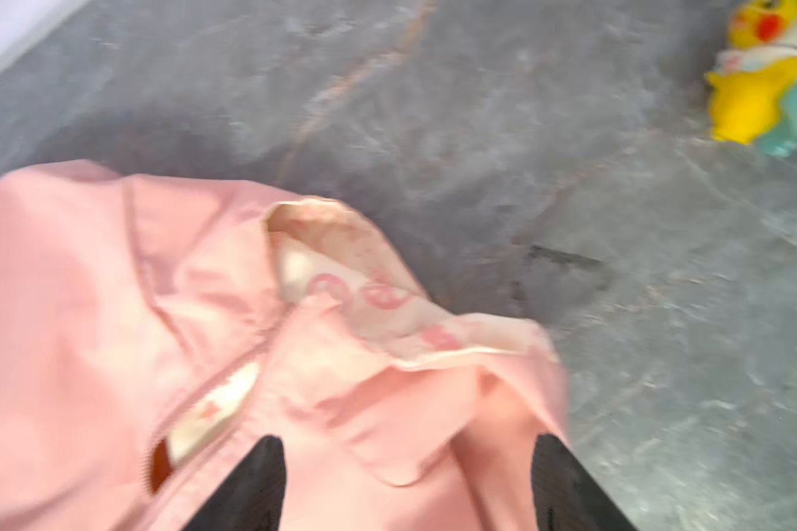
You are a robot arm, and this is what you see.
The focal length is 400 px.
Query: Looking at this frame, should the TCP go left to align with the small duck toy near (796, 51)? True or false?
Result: false
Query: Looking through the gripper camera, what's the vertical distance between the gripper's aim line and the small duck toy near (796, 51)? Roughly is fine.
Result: up 8 cm
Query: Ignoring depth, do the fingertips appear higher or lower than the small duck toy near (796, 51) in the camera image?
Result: lower
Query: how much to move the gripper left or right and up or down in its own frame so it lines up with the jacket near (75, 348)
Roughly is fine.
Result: left 20 cm / down 9 cm
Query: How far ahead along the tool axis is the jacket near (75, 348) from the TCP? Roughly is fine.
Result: 13 cm
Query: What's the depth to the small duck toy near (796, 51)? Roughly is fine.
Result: 14 cm
